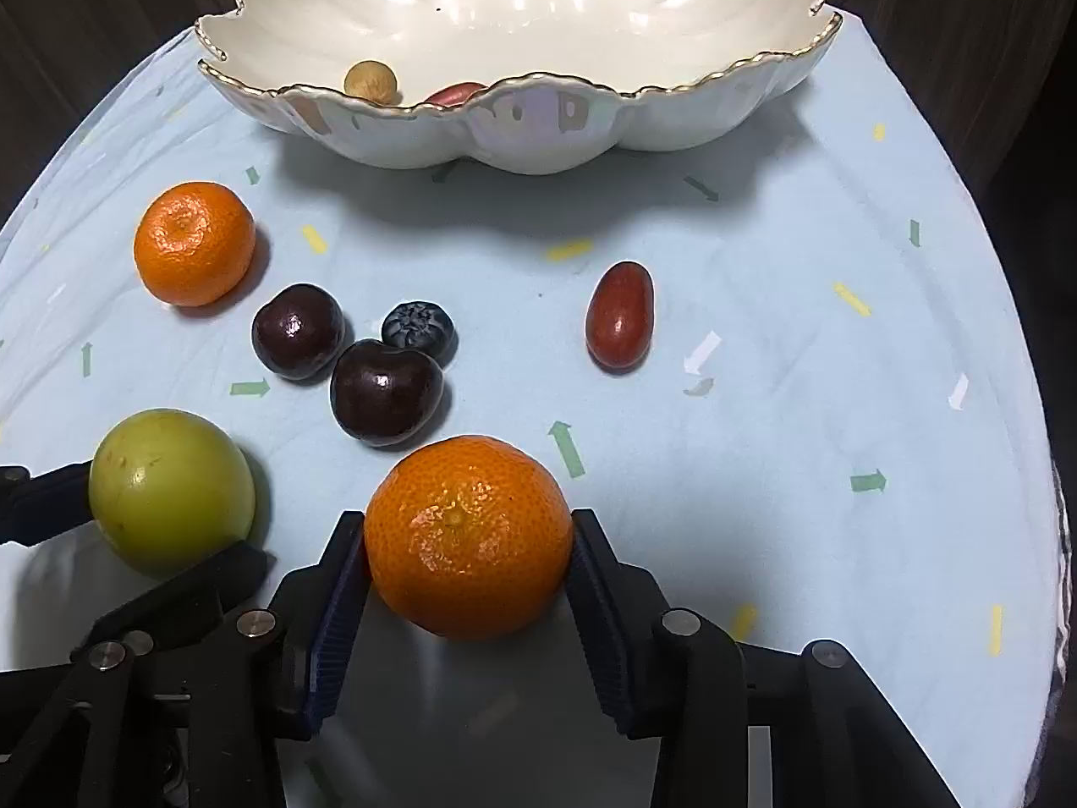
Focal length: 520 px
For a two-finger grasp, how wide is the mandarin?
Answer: 1.7 inches
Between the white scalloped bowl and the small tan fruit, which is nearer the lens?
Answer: The white scalloped bowl
